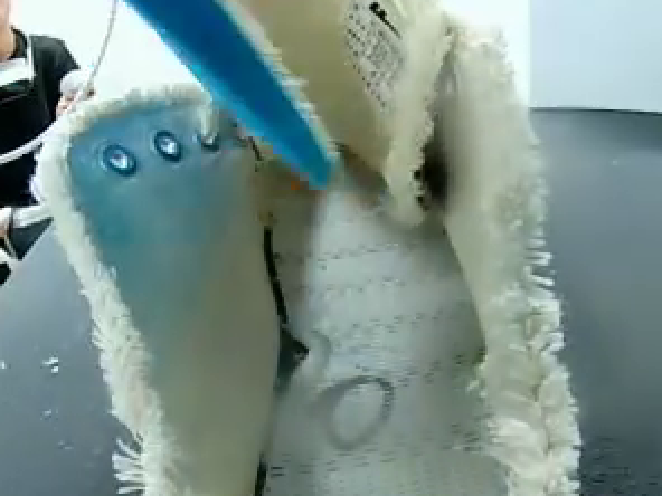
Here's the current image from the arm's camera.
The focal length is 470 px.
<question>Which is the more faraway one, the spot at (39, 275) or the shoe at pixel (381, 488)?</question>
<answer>The spot at (39, 275).</answer>
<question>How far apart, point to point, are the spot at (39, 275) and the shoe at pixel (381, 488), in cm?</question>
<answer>25.1 centimetres.</answer>
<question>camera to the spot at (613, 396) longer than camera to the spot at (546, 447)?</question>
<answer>Yes.</answer>
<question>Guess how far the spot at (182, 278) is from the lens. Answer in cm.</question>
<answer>9.6 centimetres.</answer>
